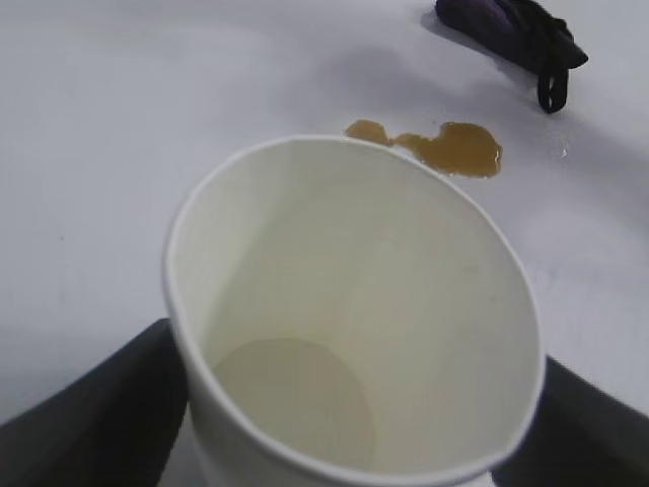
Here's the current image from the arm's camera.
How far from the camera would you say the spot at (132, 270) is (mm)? Around 189 mm.
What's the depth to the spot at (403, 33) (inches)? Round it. 14 in.
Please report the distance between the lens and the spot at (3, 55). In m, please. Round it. Close to 0.25 m.
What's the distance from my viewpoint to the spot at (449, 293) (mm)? It's about 118 mm away.
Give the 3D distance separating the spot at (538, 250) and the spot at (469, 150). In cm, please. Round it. Just about 7 cm.
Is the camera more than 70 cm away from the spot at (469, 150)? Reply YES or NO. NO
